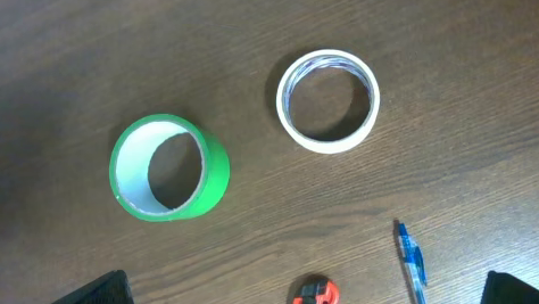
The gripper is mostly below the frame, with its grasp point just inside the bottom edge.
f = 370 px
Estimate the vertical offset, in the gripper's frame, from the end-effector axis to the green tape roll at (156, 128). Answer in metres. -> down: 0.042 m
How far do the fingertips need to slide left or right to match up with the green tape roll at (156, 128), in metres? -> left: 0.137 m
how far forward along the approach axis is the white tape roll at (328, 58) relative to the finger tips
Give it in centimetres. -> 27.0 cm
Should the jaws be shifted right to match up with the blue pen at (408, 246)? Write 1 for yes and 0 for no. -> 1
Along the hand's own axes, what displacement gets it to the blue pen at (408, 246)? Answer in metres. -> right: 0.083 m; down: 0.132 m; forward: 0.185 m
